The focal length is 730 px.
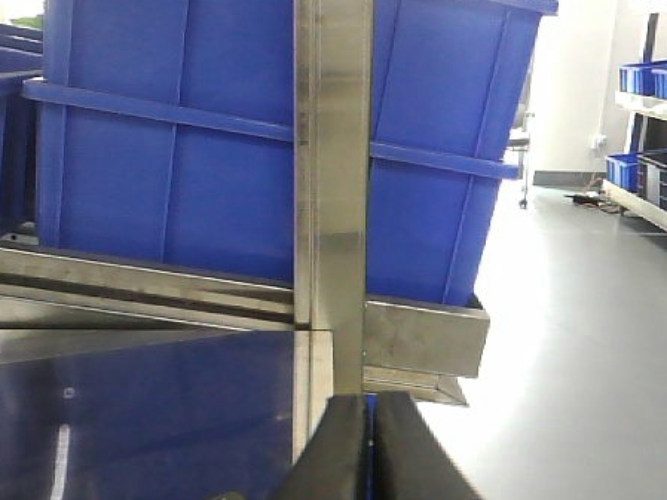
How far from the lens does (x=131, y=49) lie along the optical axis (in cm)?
71.5

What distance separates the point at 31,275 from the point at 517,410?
5.627ft

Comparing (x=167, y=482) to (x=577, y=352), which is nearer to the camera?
(x=167, y=482)

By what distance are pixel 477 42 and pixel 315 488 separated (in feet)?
2.294

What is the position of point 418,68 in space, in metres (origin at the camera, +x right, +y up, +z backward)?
(0.085, 0.179, -0.729)

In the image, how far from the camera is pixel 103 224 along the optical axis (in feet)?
2.477

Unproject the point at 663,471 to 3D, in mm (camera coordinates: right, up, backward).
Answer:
(847, -569, -1856)

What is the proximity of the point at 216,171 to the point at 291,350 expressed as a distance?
209 mm

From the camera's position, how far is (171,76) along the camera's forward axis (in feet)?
2.363

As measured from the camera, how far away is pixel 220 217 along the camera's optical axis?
2.463ft

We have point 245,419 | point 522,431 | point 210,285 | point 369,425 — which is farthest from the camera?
point 522,431

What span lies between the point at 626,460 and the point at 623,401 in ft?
1.096

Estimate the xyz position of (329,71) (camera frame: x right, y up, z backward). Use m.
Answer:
(-0.003, 0.151, -0.632)

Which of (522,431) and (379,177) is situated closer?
(379,177)

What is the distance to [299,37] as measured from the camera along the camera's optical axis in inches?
24.73

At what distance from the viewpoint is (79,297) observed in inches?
27.51

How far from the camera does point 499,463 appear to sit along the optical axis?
188.8 cm

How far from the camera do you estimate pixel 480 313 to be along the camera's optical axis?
0.756 m

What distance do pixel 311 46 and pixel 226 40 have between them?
0.120 metres

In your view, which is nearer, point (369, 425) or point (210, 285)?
point (369, 425)

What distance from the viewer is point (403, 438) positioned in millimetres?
99

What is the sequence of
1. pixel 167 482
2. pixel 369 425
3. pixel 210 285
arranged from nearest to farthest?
1. pixel 369 425
2. pixel 167 482
3. pixel 210 285

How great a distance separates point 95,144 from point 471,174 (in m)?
0.370
